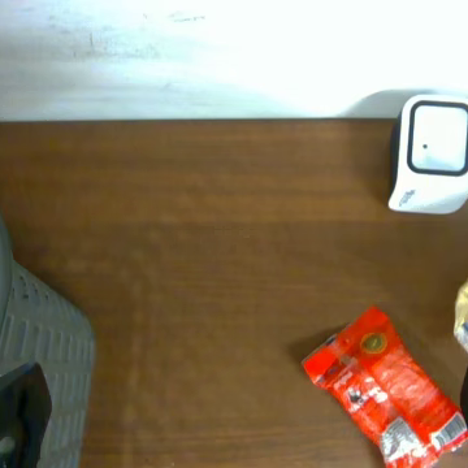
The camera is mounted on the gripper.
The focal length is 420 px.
> How far away does the red packet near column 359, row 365 sit from the point where this was shot, in centimeters? Digits only.
45.5
> Do we move right or left to line up with the red packet?
right
